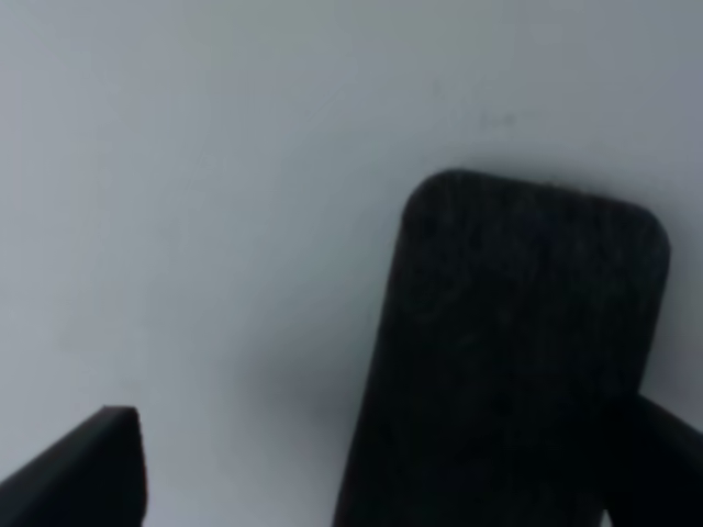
[request] In the wrist view, how should the gripper be shifted to sit in line with the block at [516, 351]?
[reply] 0.024 meters to the right; 0.018 meters up.
[request] What is the distance between the camera and the block at [516, 351]?
[reply] Approx. 0.113 meters.
